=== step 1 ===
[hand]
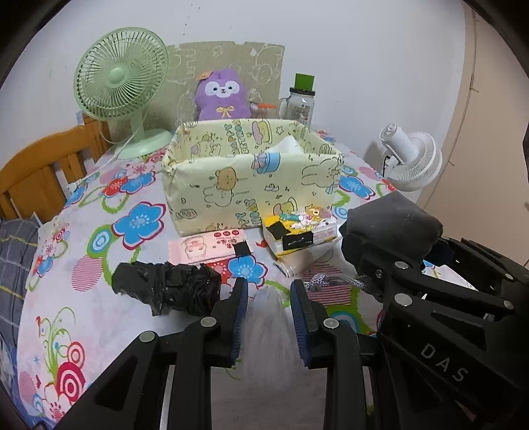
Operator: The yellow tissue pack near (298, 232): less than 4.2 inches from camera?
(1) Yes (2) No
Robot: (2)
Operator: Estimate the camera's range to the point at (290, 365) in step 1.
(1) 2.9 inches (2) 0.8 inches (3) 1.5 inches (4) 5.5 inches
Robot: (4)
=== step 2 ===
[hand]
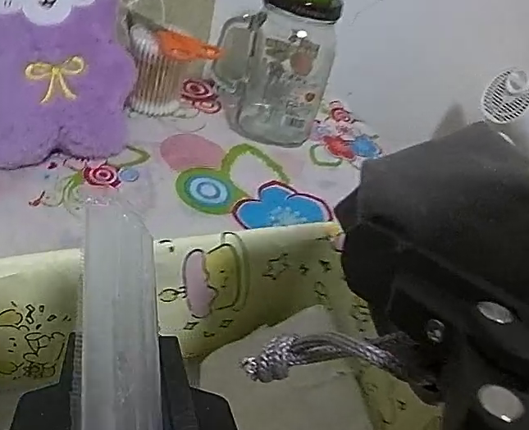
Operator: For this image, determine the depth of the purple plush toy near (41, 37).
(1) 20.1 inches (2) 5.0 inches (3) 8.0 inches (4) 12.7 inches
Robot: (4)
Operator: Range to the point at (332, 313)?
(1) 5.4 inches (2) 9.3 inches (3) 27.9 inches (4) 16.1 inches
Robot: (2)
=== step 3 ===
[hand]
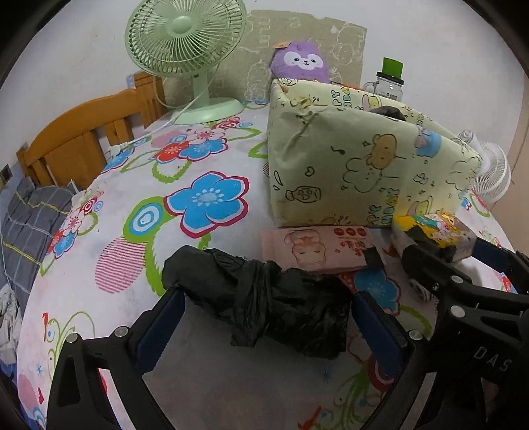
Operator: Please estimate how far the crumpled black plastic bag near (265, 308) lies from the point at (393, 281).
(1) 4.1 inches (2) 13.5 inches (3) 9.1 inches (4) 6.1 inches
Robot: (1)
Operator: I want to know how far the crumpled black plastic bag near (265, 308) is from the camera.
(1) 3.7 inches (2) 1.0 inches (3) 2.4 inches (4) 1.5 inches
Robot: (1)
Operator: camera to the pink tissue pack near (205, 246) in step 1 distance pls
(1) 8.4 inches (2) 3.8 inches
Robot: (1)
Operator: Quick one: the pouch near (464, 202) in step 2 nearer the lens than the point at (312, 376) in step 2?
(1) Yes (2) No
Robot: (1)
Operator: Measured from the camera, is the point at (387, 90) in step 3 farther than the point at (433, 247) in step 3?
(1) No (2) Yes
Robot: (2)
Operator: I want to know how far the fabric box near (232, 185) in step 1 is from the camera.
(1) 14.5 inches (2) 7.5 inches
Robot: (2)
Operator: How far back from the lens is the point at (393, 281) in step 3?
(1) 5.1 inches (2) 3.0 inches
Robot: (1)
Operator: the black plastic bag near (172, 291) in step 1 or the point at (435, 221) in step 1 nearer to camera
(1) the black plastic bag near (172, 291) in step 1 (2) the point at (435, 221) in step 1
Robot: (2)
